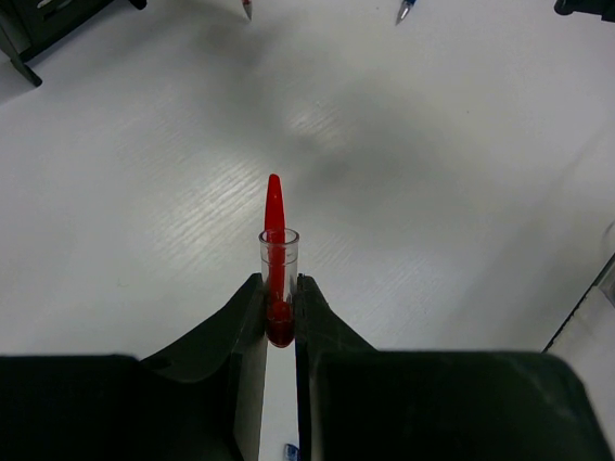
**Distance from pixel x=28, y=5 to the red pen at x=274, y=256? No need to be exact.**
25 centimetres

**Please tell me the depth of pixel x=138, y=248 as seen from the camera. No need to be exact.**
31 centimetres

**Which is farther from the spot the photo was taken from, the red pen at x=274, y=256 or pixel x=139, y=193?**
Pixel x=139, y=193

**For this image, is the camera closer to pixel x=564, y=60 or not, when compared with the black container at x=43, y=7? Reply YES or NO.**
NO

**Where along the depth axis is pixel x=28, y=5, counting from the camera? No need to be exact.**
25 centimetres

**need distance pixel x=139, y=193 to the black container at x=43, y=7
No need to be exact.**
13 centimetres

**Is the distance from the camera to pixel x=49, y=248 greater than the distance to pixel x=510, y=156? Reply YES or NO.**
NO

